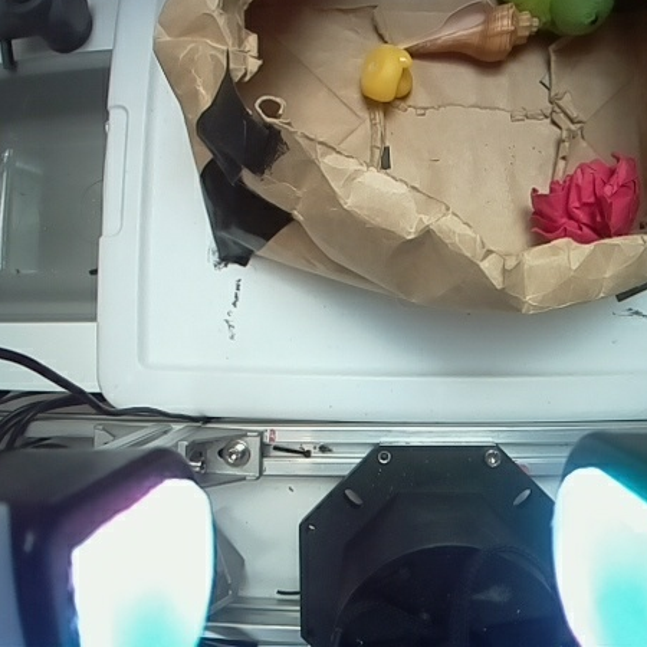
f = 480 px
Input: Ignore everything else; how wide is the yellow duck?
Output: 2.8 cm.
